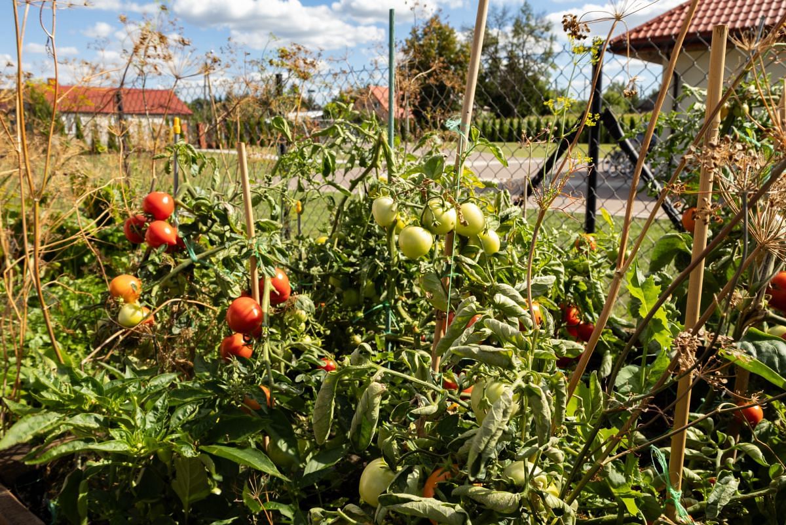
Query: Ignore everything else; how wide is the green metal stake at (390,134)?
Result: 2 cm
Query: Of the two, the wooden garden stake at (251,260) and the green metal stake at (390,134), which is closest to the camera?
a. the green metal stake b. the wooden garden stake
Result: b. the wooden garden stake
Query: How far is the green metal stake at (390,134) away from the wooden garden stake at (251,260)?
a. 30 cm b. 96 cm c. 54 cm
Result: b. 96 cm
